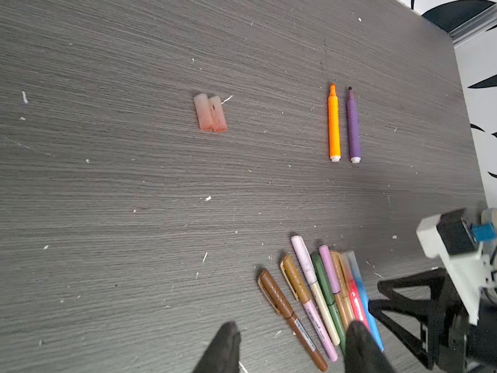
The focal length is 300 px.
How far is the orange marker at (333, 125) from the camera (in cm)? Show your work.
Actual span ≈ 12.2 cm
Edge pixels: (331, 83), (335, 162)
Span in the image = √((335 - 331)² + (162 - 83)²) = 79 px
Depth = focal length × actual span / span in the image = 300 × 12.2 / 79 = 46.3 cm
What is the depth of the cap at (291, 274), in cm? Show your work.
Actual span ≈ 5.8 cm
Edge pixels: (283, 257), (306, 302)
Span in the image = √((306 - 283)² + (302 - 257)²) = 51 px
Depth = focal length × actual span / span in the image = 300 × 5.8 / 51 = 34.1 cm
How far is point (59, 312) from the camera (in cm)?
24.0
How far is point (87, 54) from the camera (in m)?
0.293
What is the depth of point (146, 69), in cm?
32.4
